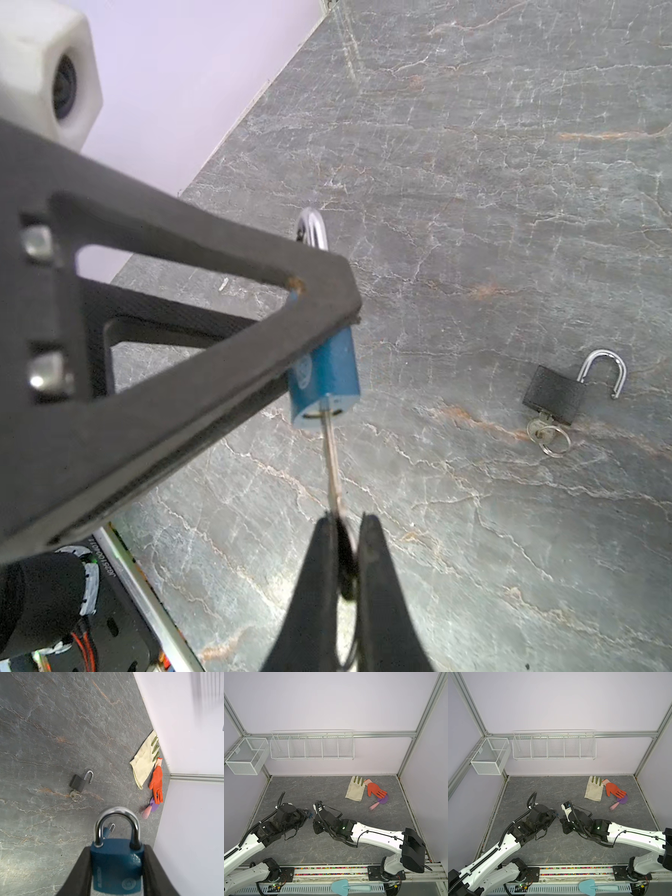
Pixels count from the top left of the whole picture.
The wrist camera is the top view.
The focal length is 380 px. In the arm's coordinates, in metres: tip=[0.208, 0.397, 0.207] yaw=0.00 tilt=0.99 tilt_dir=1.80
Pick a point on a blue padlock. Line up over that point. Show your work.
Blue padlock: at (324, 384)
Where the gripper would land: (436, 536)
Offset right in the image: about 0.002 m
Offset up in the image: about 0.032 m
Image right, in the arm's axes = (cos(yaw), sin(yaw)) = (cos(0.00), sin(0.00)) = (1.000, 0.000)
Image up, in the arm's axes = (-sin(yaw), cos(yaw)) = (0.000, 1.000)
Move = offset right * image right + offset up * image up = 0.002 * (1.000, 0.000) + 0.032 * (0.000, 1.000) = (0.002, 0.032) m
Target = tip + move = (0.208, 0.397) + (0.002, 0.032) = (0.210, 0.429) m
Distance to move = sqrt(0.002^2 + 0.032^2) = 0.032 m
Lined up to begin with (within 0.02 m)? 0.032 >= 0.02, so no
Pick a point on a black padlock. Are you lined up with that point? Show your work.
Black padlock: at (554, 393)
Where the gripper would land: (436, 536)
Offset right in the image: about 0.090 m
Offset up in the image: about 0.080 m
Image right, in the arm's axes = (cos(yaw), sin(yaw)) = (cos(0.00), sin(0.00)) = (1.000, 0.000)
Image up, in the arm's axes = (-sin(yaw), cos(yaw)) = (0.000, 1.000)
Move = offset right * image right + offset up * image up = 0.090 * (1.000, 0.000) + 0.080 * (0.000, 1.000) = (0.090, 0.080) m
Target = tip + move = (0.208, 0.397) + (0.090, 0.080) = (0.298, 0.477) m
Distance to move = sqrt(0.090^2 + 0.080^2) = 0.120 m
Lined up (within 0.02 m)? 0.120 >= 0.02, so no
